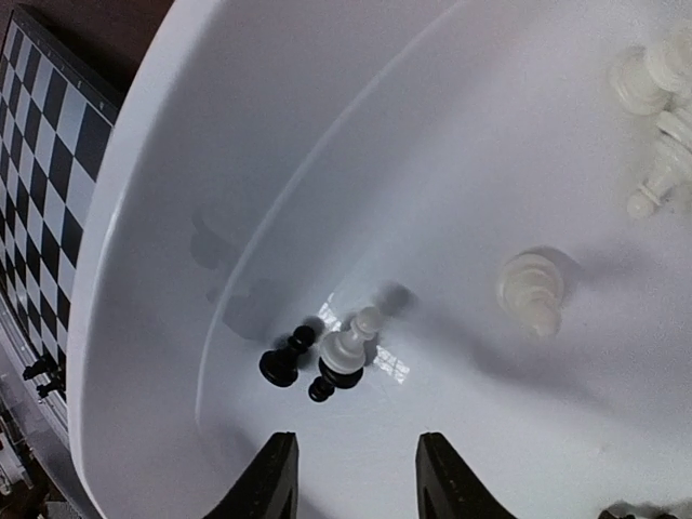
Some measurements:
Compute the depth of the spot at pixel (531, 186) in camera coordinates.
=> Roughly 93 millimeters.
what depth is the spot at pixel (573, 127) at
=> Maybe 84 millimeters.
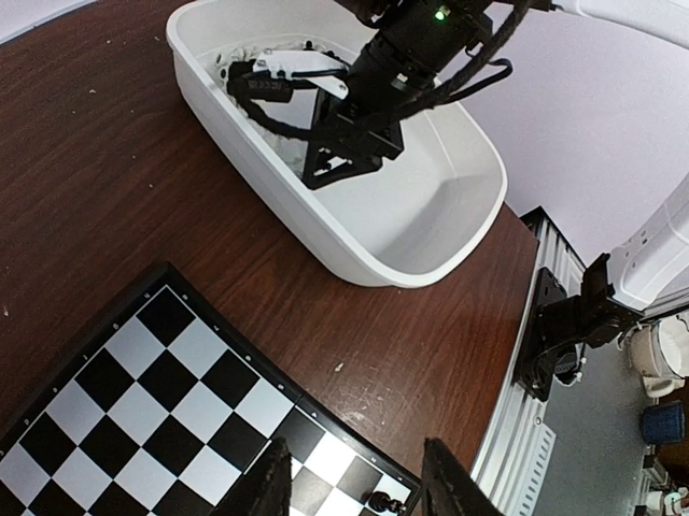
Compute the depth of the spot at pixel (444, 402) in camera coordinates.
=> Roughly 333 millimeters.
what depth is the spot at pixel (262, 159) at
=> Maybe 241 millimeters.
